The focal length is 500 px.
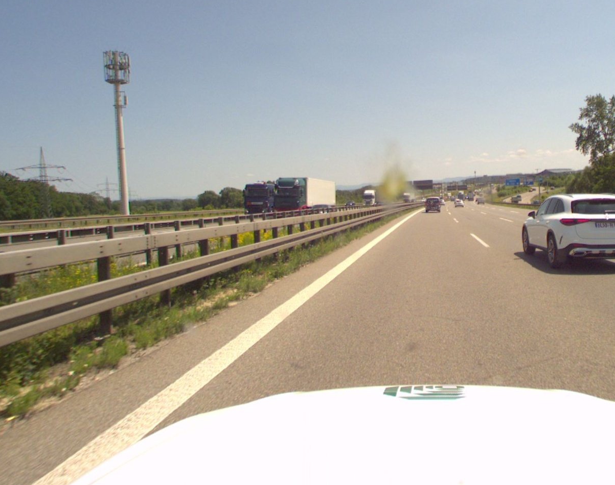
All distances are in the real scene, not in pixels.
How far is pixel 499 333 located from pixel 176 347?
3.50 meters

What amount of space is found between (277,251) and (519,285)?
556 cm

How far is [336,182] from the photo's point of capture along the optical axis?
6291 centimetres

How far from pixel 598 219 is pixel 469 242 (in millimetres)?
8916

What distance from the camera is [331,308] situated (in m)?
7.36

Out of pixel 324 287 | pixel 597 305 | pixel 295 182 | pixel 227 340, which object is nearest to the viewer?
pixel 227 340

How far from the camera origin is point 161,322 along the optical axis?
266 inches

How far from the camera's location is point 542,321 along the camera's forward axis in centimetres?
569

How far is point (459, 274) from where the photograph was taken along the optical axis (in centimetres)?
976

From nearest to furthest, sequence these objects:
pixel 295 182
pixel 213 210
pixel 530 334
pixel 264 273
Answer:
1. pixel 530 334
2. pixel 264 273
3. pixel 295 182
4. pixel 213 210

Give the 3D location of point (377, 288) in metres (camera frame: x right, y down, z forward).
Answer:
(1.27, 0.79, 8.66)

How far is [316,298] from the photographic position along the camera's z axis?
800 centimetres

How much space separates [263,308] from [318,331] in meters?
1.58

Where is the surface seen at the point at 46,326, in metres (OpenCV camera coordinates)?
(-2.20, 0.70, 5.06)

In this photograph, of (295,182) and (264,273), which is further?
(295,182)

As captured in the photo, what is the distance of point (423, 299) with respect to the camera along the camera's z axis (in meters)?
7.45

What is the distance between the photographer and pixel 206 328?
6.50 metres

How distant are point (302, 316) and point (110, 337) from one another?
7.12 feet

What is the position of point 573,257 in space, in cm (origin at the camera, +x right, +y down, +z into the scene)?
(509, 32, 871)

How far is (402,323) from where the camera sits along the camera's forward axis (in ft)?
20.1

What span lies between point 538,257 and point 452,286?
4440 mm

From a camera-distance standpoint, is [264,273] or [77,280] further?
[264,273]

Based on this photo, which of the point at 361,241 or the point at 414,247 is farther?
the point at 361,241
